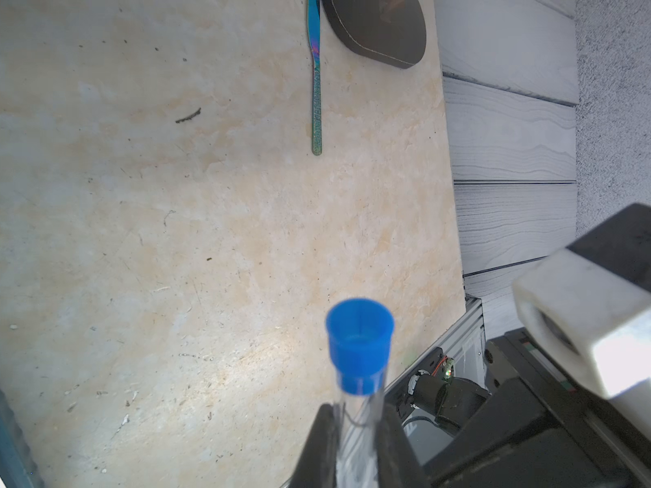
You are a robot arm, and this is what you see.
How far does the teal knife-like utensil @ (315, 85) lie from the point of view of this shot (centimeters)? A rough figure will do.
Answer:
38 cm
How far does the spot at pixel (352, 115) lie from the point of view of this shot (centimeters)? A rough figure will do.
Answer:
43 cm
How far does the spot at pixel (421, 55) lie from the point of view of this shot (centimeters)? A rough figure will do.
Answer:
49 cm
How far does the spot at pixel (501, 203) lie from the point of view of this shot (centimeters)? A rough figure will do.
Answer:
60 cm
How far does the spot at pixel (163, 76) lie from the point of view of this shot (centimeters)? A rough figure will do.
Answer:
29 cm
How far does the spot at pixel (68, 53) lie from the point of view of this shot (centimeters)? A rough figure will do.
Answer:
25 cm
